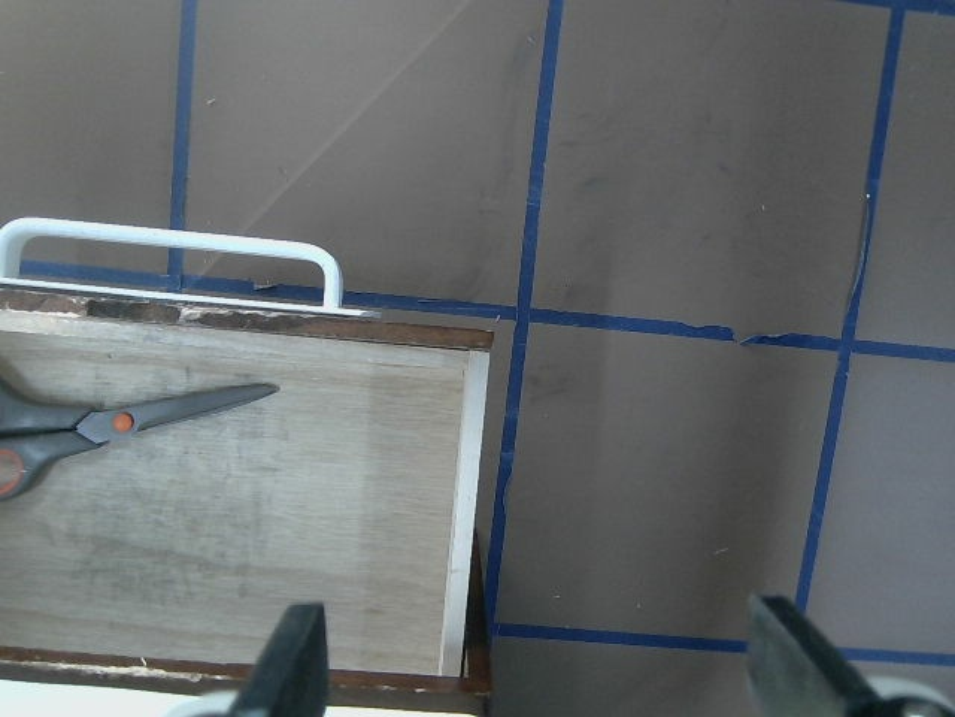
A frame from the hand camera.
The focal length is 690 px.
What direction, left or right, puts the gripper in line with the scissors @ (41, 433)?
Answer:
left
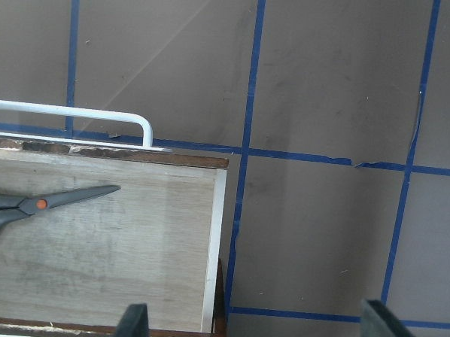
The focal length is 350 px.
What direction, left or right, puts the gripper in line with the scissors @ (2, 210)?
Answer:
left
